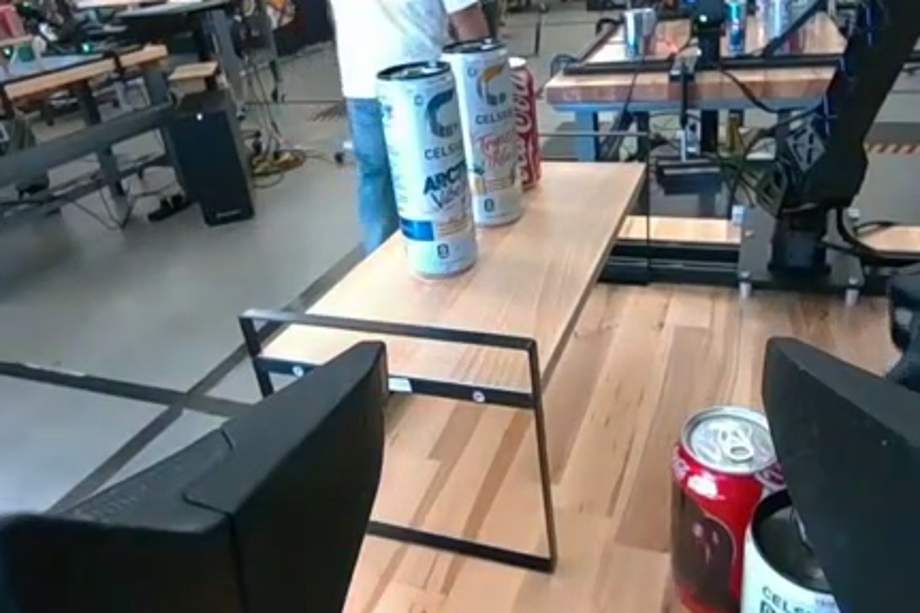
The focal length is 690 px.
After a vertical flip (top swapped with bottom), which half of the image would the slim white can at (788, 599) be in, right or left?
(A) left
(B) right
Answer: B
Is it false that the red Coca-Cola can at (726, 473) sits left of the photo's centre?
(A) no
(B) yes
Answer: B
